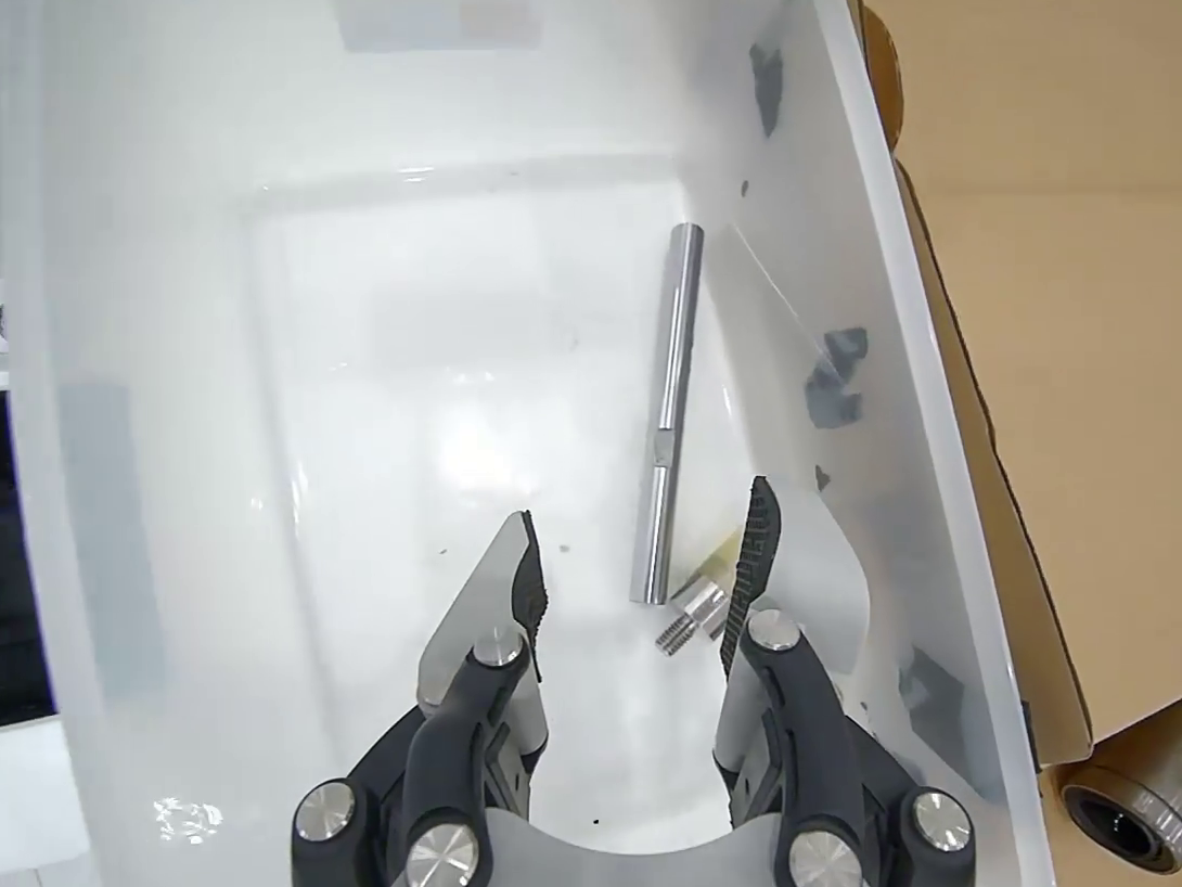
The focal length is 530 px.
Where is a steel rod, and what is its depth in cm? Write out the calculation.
Pixel: (671, 407)
Endpoints: (647, 604), (686, 222)
Apparent span = √((686 − 647)² + (604 − 222)²) = 384 px
Actual span ≈ 15.5 cm
Distance = focal length × actual span ÷ apparent span = 530 × 15.5 ÷ 384 = 21.4 cm
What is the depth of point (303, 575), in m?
0.18
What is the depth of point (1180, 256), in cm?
21.9
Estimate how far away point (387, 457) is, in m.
0.19
